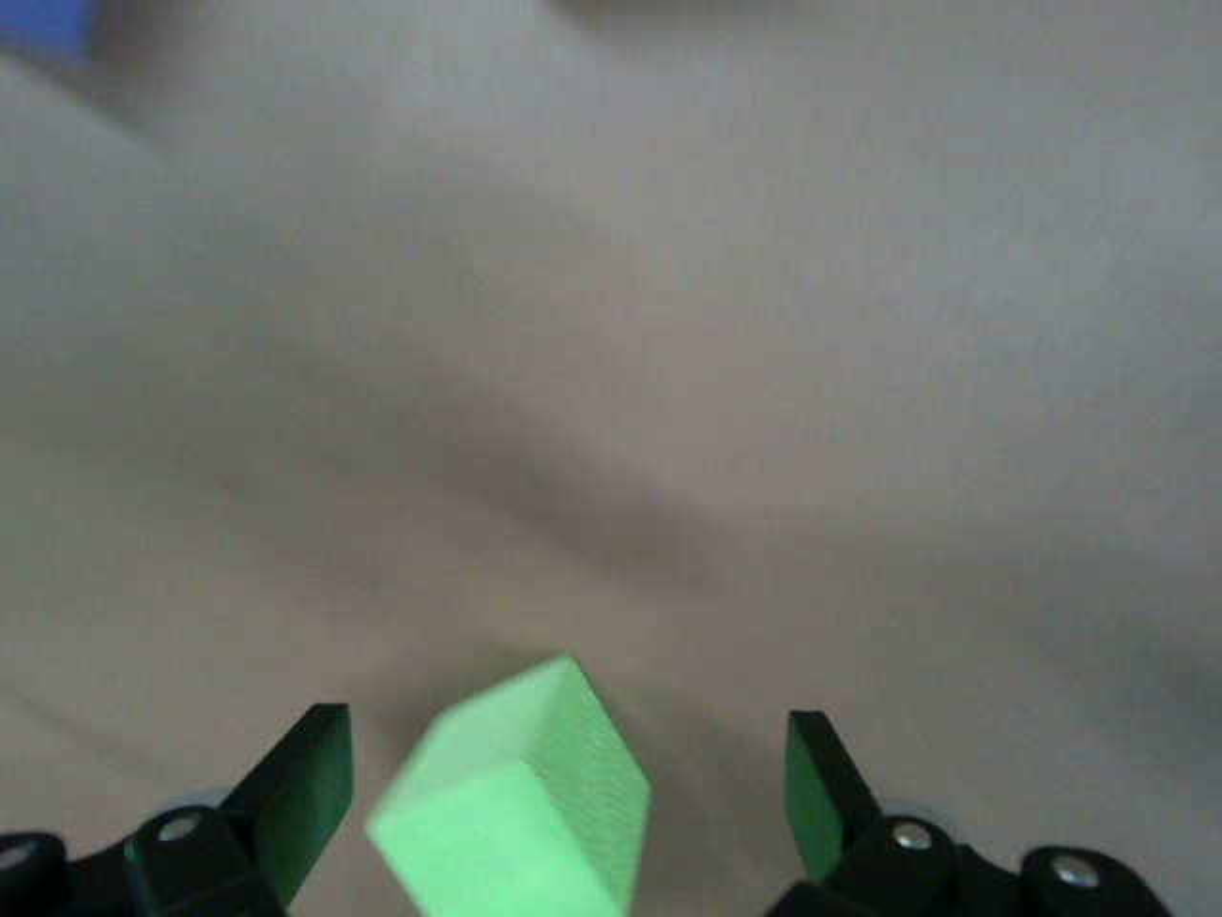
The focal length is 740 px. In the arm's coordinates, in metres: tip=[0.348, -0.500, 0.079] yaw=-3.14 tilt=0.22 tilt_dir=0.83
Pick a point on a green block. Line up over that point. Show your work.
Green block: at (510, 816)
Going straight down, the gripper lands at: (625, 585)
Offset right in the image ≈ -0.024 m
Offset up in the image ≈ -0.045 m
Image right, in the arm's axes = (cos(yaw), sin(yaw)) = (cos(-3.14), sin(-3.14)) = (-1.000, -0.002)
Image up, in the arm's axes = (-sin(yaw), cos(yaw)) = (0.002, -1.000)
Move = offset right × image right + offset up × image up = -0.024 × (-1.000, -0.002) + (-0.045) × (0.002, -1.000) = (0.024, 0.045) m
Target = tip + move = (0.348, -0.500) + (0.024, 0.045) = (0.372, -0.455) m
Length of the move = √(0.024² + 0.045²) = 0.051 m
Lined up to begin with (within 0.02 m)? 0.051 ≥ 0.02, so no
